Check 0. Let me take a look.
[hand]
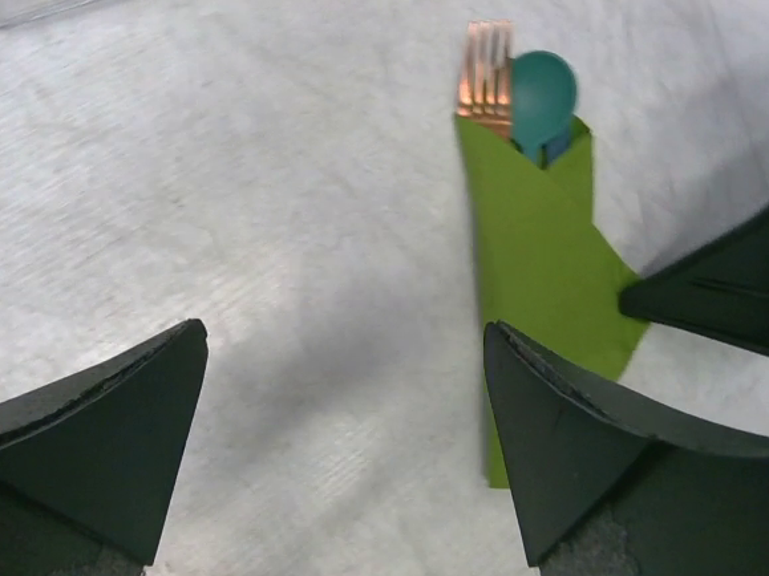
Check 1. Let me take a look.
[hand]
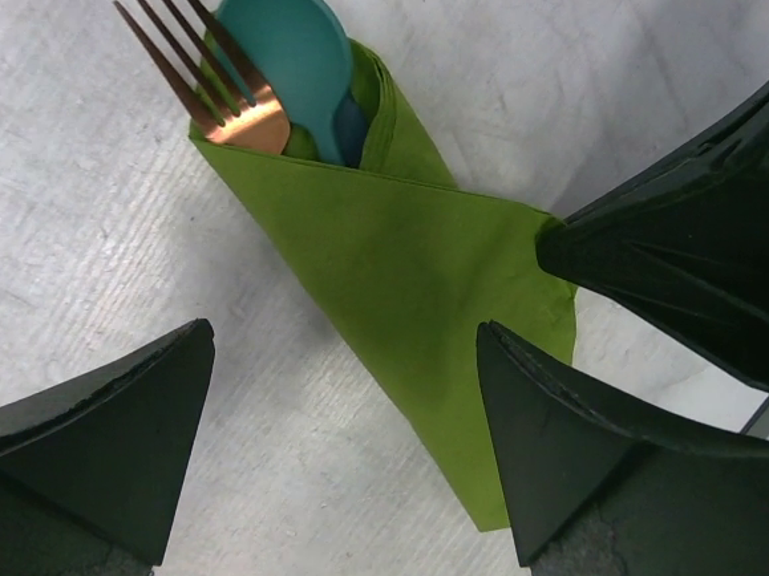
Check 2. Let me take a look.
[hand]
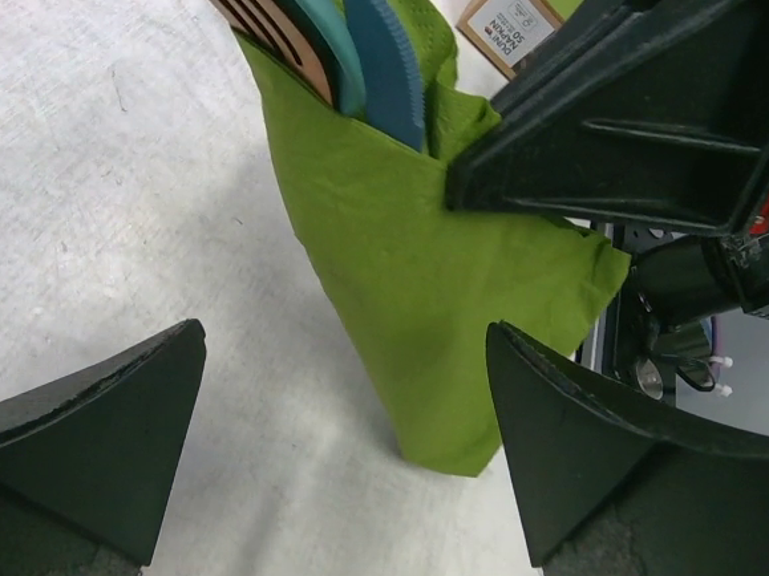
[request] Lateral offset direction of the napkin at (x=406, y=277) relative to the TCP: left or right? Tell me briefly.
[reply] Hmm, right.
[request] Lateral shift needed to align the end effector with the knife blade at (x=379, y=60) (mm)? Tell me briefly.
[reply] For the knife blade at (x=379, y=60): 8 mm right.
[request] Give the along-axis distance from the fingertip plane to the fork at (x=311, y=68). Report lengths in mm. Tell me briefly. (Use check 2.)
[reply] Something like 21 mm.
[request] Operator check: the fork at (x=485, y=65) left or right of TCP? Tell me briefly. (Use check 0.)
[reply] My answer: right.
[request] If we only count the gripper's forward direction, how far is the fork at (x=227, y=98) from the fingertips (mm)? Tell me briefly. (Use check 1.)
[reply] Around 63 mm to go.
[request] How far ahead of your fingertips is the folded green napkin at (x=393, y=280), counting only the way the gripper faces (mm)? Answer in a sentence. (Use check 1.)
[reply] It's 29 mm.
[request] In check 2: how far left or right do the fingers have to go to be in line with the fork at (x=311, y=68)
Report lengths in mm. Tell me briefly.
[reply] Just about 6 mm left.
